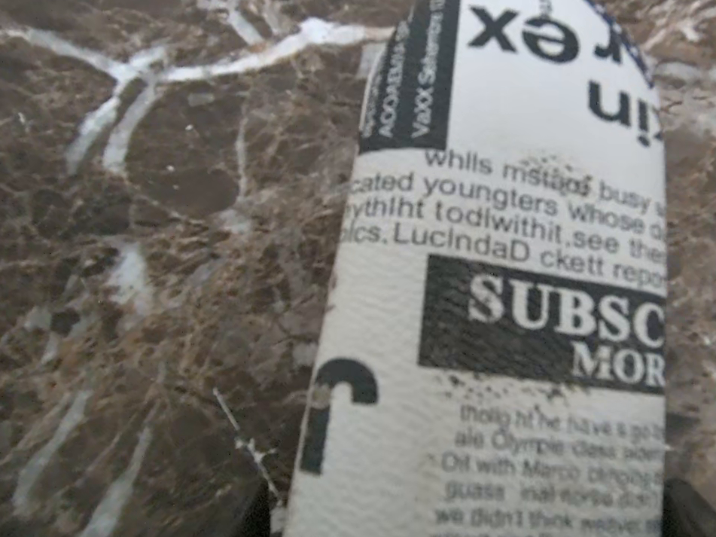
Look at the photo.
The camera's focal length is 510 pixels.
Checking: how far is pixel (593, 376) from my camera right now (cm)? 8 cm
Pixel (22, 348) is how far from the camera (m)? 0.13 m
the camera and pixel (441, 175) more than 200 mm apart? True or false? False
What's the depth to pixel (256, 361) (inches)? 5 in
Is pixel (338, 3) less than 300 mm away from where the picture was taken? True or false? True
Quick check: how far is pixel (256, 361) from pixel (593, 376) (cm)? 7 cm
